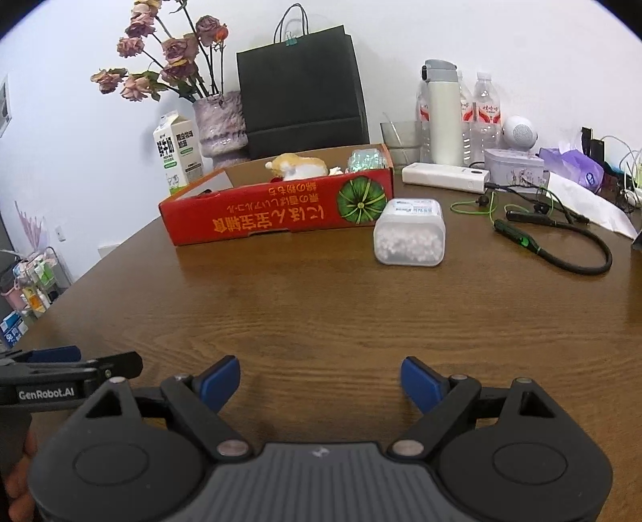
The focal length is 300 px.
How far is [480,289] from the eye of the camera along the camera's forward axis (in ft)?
0.736

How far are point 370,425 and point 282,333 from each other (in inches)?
3.91

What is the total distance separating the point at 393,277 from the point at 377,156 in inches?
11.43

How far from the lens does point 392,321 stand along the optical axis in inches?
8.40

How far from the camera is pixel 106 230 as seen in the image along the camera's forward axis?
1.007 meters

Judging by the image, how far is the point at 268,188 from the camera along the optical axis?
1.103ft

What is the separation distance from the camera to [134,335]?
0.804ft

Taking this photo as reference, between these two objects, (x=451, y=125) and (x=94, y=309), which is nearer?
(x=94, y=309)

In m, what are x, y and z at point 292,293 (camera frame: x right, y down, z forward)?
(-0.027, 0.004, 0.261)

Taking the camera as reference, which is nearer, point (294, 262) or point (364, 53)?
point (294, 262)

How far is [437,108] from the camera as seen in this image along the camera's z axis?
43.1cm

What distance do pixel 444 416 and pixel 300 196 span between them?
310 mm

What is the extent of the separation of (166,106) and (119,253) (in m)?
0.513

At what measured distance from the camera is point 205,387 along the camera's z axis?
98mm

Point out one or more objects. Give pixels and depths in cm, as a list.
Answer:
- plastic container (409, 233): 25.4 cm
- black bag (301, 92): 49.9 cm

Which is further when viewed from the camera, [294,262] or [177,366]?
[294,262]

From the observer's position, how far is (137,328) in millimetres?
254

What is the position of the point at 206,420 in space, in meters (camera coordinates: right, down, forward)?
(-0.029, 0.032, 0.065)
